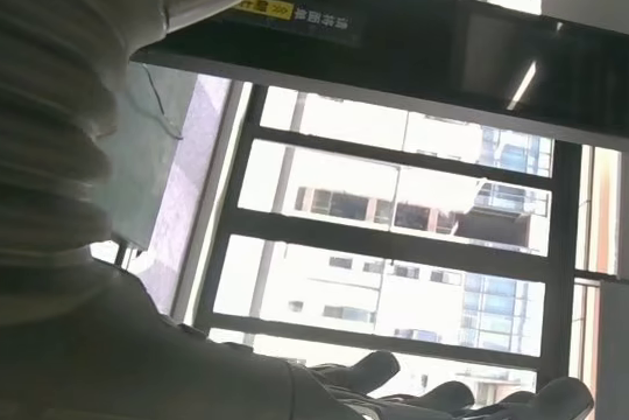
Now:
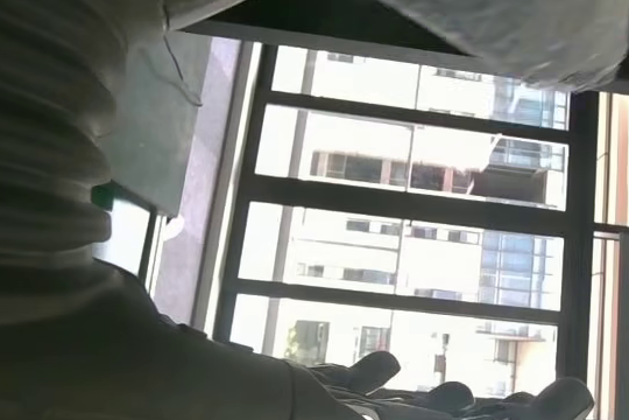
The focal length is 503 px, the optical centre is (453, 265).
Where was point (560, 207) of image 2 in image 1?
[543, 251]
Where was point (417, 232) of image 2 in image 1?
[399, 271]
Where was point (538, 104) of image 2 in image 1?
[524, 150]
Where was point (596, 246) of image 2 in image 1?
[577, 292]
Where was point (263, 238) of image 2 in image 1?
[242, 272]
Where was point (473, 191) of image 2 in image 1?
[457, 233]
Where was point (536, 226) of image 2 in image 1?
[518, 270]
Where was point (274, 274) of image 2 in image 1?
[251, 309]
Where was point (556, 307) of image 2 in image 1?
[536, 352]
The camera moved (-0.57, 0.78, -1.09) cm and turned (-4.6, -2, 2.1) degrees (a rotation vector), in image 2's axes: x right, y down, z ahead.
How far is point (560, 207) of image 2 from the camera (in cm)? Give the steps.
In image 1: (543, 251)
Lens distortion: small
Corrected for the turn = (543, 251) rotated by (4.6, 2, -2.1) degrees = (560, 207)
Disparity in x = 560 − 560 = 0 px, too small to triangulate
Depth by eye ≈ 297.9 cm
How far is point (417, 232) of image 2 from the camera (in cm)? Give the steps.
In image 1: (399, 271)
Lens distortion: small
Corrected for the turn = (399, 271) rotated by (4.6, 2, -2.1) degrees = (416, 232)
Disparity in x = 416 − 417 = -1 px, too small to triangulate
Depth by eye ≈ 291.5 cm
